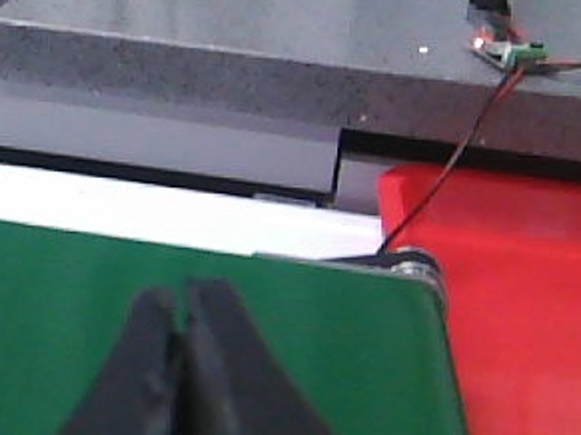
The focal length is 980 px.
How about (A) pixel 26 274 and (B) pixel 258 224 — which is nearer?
(A) pixel 26 274

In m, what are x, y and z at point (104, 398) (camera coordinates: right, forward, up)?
(-0.016, 0.088, -0.016)

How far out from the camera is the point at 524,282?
1.855ft

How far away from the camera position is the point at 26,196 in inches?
22.78

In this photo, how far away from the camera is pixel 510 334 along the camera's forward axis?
516mm

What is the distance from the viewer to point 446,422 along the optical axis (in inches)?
13.21

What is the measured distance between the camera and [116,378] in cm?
9.1

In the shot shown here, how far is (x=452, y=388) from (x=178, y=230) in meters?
0.249

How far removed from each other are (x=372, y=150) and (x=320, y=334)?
10.22 inches

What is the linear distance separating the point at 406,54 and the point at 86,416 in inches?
20.96

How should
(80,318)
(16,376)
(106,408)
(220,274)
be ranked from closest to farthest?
(106,408) → (16,376) → (80,318) → (220,274)

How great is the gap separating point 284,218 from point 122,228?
0.099 meters

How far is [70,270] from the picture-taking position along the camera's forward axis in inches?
14.92

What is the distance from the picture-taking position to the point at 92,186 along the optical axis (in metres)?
0.600

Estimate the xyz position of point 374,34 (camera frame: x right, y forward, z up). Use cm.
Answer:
(5.4, 63.0, 11.6)

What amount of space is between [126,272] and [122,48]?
22.2cm

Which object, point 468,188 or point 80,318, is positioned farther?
point 468,188

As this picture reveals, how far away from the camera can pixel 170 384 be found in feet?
0.298

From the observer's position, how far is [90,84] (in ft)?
1.898

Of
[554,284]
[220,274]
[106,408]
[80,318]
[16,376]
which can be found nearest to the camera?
[106,408]

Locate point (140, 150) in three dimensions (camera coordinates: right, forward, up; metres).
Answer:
(-0.094, 0.616, 0.041)

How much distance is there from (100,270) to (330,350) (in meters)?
0.093

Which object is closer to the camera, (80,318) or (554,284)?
(80,318)
